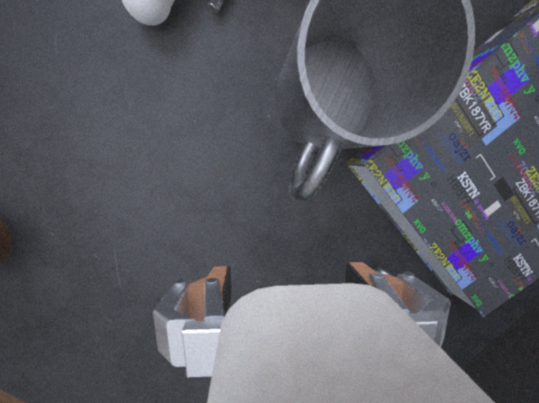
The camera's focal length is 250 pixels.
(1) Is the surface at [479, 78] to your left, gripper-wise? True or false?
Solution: false
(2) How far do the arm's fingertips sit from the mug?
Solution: 0.151 m
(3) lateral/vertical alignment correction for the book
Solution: 0.129 m right and 0.057 m up
